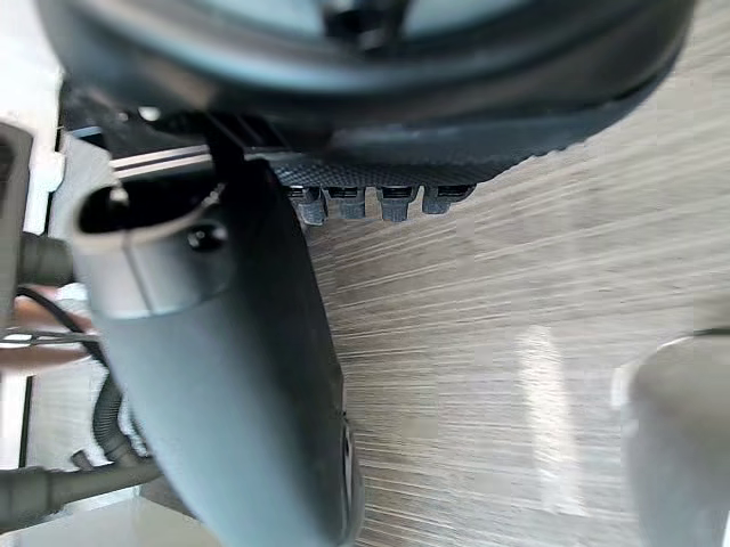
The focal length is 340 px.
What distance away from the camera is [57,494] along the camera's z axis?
512mm

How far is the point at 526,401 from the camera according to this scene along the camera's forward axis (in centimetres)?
58.7

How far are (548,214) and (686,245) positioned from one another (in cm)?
19.4

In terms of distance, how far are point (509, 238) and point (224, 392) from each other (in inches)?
25.98

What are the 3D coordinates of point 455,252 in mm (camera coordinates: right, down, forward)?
(177, -56, 699)

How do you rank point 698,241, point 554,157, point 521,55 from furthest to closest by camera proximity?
point 554,157 > point 698,241 > point 521,55

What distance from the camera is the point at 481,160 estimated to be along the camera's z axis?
66mm

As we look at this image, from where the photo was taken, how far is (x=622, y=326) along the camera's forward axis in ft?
1.72

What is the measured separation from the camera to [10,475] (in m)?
0.48

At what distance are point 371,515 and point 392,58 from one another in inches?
34.39

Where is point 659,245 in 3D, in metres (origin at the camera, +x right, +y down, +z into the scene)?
(0.434, -0.052, 0.508)

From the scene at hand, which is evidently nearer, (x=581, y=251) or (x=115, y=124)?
(x=115, y=124)

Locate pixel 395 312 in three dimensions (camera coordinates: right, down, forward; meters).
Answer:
(0.059, 0.073, 0.767)

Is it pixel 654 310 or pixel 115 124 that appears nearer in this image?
pixel 115 124

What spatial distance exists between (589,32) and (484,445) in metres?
0.69

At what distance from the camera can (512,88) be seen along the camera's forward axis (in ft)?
0.15

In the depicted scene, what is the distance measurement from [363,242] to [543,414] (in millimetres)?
519

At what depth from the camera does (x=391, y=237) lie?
800 millimetres

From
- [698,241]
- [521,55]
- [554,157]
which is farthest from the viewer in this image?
[554,157]

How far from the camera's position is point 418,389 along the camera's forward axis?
27.99 inches

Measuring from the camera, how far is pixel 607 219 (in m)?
0.55

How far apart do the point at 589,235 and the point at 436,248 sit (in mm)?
274

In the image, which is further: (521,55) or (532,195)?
(532,195)
